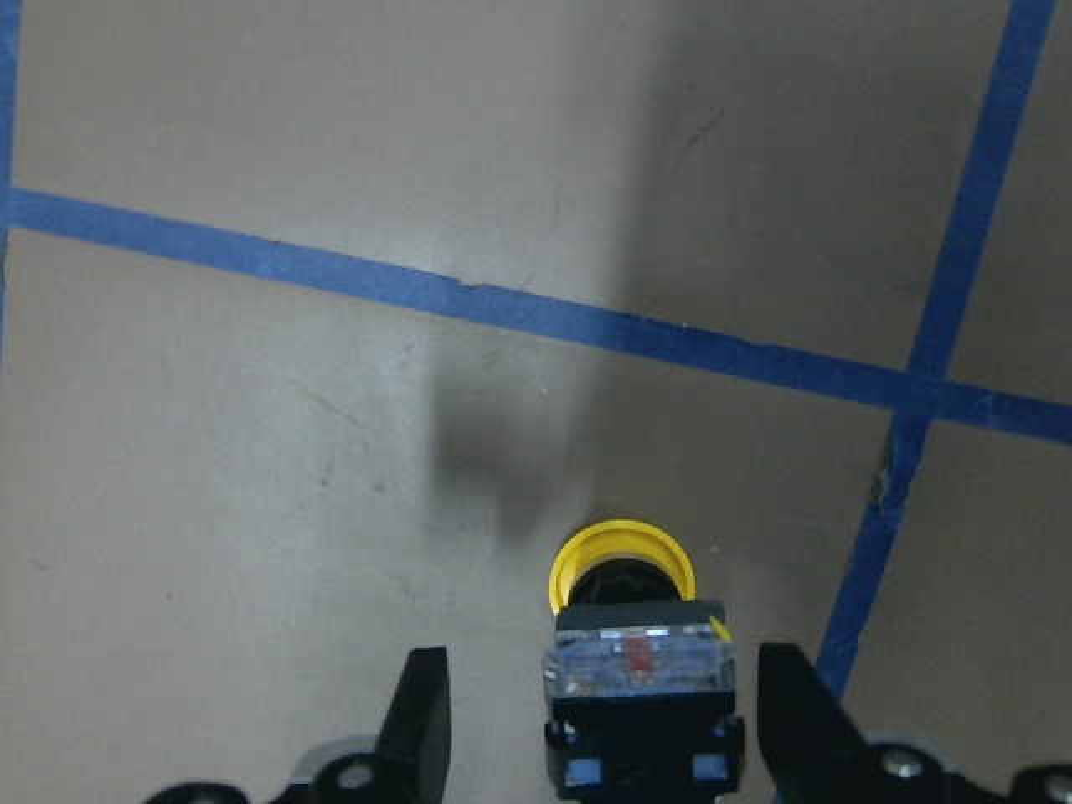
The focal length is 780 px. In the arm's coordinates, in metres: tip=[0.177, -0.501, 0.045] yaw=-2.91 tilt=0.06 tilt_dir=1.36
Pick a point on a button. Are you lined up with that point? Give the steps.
Button: pixel (623, 570)
Where the gripper would land: (600, 683)
Error right in the image: about 0.006 m
Error up in the image: about 0.013 m
Image right, in the arm's axes = (cos(yaw), sin(yaw)) = (cos(-2.91), sin(-2.91)) = (-0.973, -0.230)
Image up, in the arm's axes = (-sin(yaw), cos(yaw)) = (0.230, -0.973)
Move = error right * image right + error up * image up = 0.006 * (-0.973, -0.230) + 0.013 * (0.230, -0.973) = (-0.003, -0.014) m
Target = tip + move = (0.177, -0.501) + (-0.003, -0.014) = (0.174, -0.515) m
Length of the move = sqrt((-0.003)^2 + (-0.014)^2) = 0.014 m
Lined up (within 0.02 m)? 0.014 < 0.02, so yes
